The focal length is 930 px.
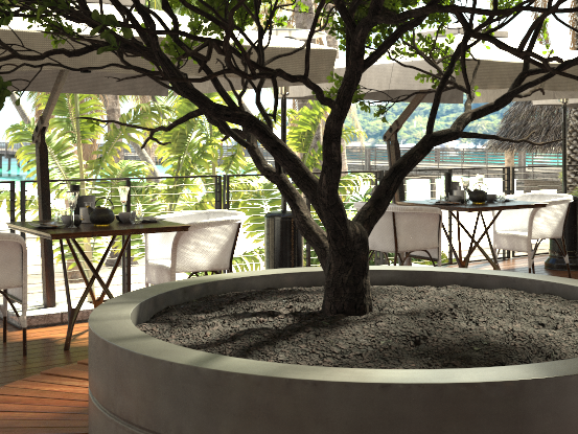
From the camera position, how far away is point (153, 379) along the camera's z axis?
2.03 meters

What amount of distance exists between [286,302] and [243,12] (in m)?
1.33

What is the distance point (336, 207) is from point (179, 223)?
385cm

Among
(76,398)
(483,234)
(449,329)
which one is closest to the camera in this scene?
(449,329)

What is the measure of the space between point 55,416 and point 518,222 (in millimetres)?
6550

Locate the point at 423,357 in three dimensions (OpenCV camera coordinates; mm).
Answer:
(305, 314, 2117)

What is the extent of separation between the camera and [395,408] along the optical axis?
1804 mm

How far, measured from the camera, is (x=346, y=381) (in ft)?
5.96

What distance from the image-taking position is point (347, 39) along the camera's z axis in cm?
219

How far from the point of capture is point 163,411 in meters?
2.01

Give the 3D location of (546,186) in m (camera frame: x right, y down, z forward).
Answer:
(11.81, -1.39, 42.26)

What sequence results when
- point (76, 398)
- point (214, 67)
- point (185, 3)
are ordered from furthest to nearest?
point (214, 67) > point (76, 398) > point (185, 3)

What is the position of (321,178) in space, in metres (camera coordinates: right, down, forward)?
(0.08, -0.10, 2.37)

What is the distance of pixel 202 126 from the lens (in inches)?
585

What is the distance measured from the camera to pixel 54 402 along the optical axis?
113 inches

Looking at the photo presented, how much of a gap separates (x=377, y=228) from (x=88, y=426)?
16.1ft

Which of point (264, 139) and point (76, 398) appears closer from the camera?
point (264, 139)

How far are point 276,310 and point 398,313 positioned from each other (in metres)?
0.36

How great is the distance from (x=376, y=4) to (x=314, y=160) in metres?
12.5

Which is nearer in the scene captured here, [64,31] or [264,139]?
[264,139]

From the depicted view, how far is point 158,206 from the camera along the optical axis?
1346cm

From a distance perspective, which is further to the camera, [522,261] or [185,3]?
[522,261]

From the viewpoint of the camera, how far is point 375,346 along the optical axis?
2.18m
